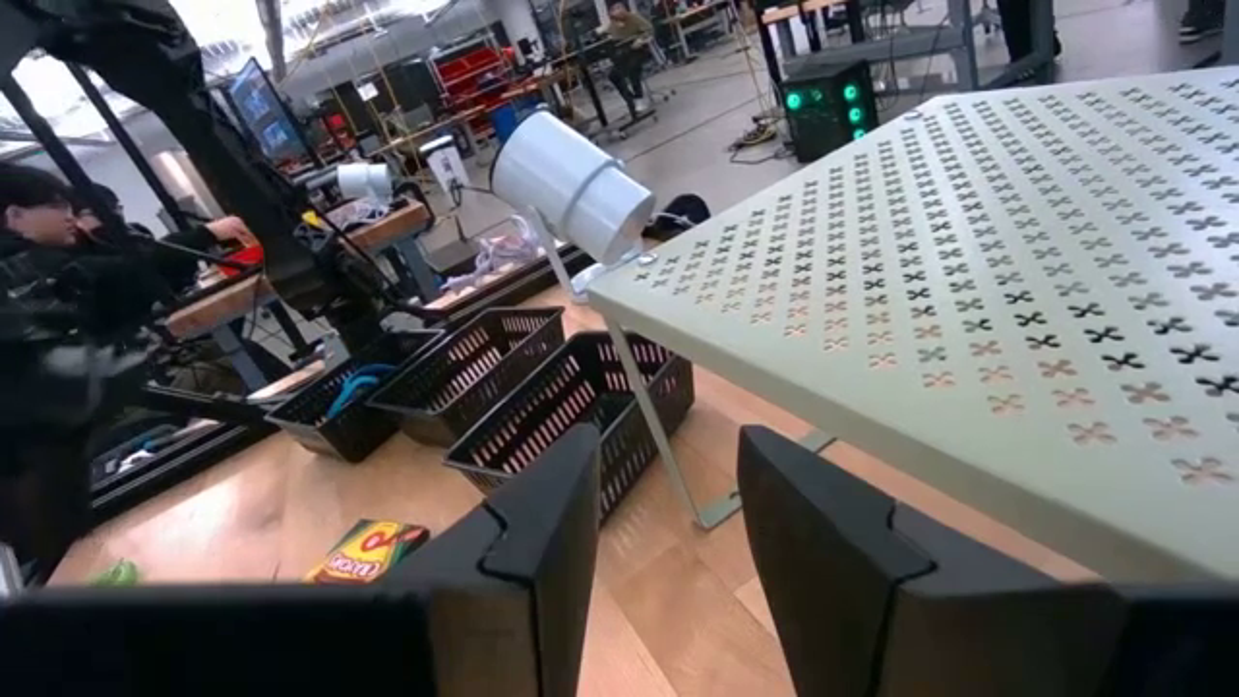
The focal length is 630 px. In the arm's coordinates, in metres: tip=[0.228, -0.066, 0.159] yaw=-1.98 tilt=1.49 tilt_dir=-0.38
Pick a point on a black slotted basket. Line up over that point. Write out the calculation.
Black slotted basket: pixel (574, 393)
Where the gripper would land: (722, 563)
Error right in the picture: about -0.103 m
Error up in the picture: about 0.327 m
Picture right, in the arm's axes = (cos(yaw), sin(yaw)) = (cos(-1.98), sin(-1.98)) = (-0.398, -0.917)
Picture up, in the arm's axes = (-sin(yaw), cos(yaw)) = (0.917, -0.398)
Move = error right * picture right + error up * picture up = -0.103 * (-0.398, -0.917) + 0.327 * (0.917, -0.398) = (0.341, -0.036) m
New position = tip + move = (0.228, -0.066) + (0.341, -0.036) = (0.569, -0.102) m
Length of the move = sqrt(0.341^2 + (-0.036)^2) = 0.343 m
Already lined up (within 0.02 m)? 0.343 >= 0.02, so no
